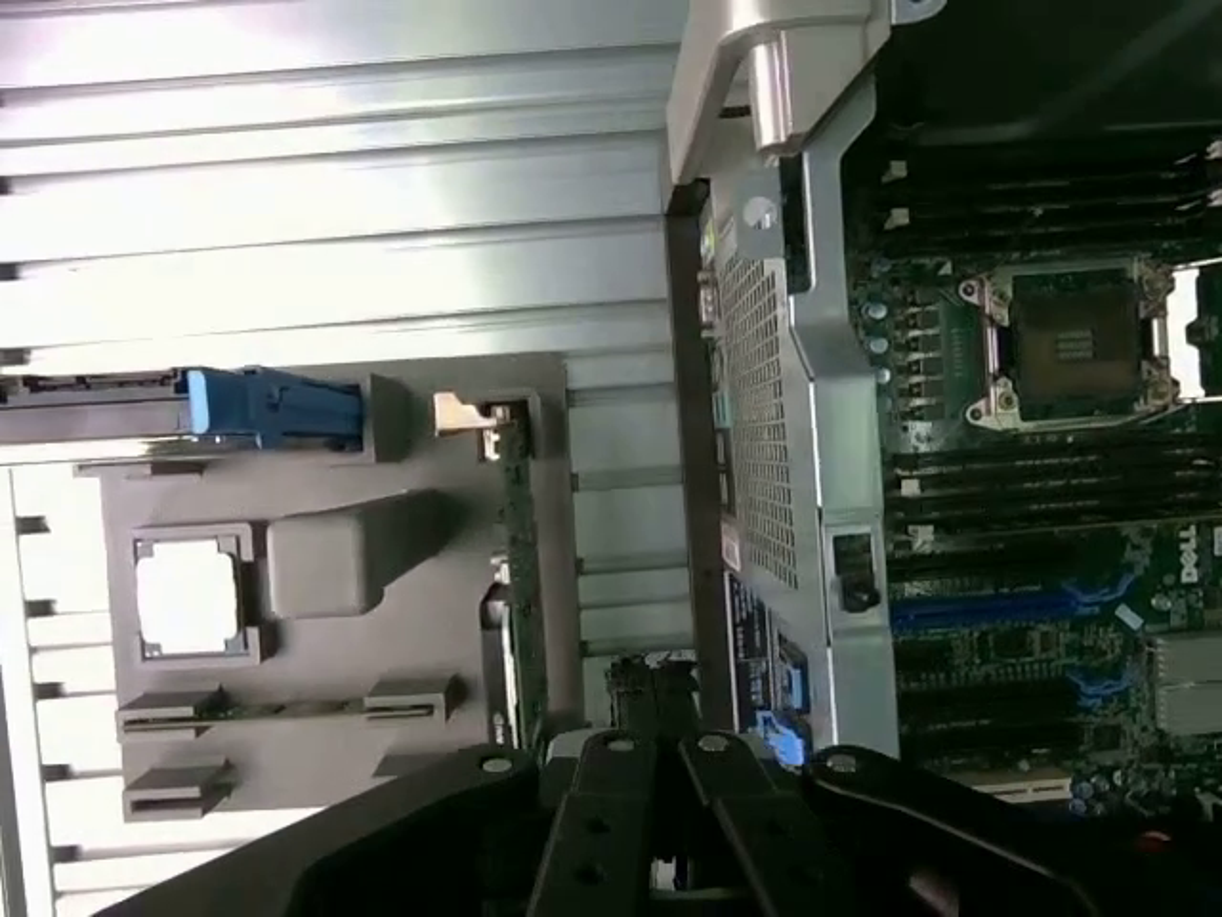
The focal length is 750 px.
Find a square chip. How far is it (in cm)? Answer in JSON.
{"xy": [1075, 319], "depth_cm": 33.6}
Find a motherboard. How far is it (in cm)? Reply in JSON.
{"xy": [1051, 434], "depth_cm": 33.9}
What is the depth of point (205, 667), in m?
0.35
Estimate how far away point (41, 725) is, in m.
0.36
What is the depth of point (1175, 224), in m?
0.33
